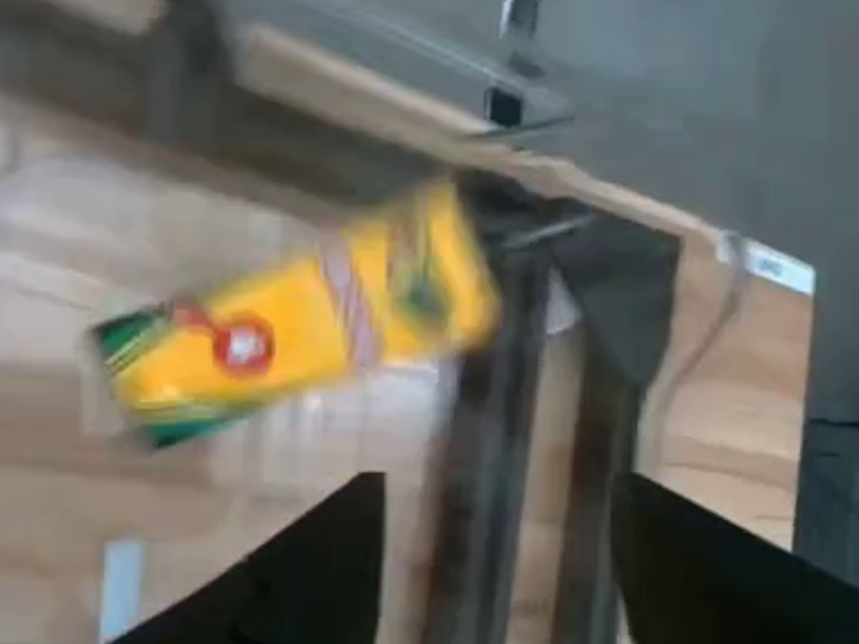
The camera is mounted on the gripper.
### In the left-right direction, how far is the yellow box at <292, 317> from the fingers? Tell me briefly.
For the yellow box at <292, 317>: 1.9 in to the left.

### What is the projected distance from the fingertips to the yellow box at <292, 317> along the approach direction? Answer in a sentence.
It's 3.7 in.

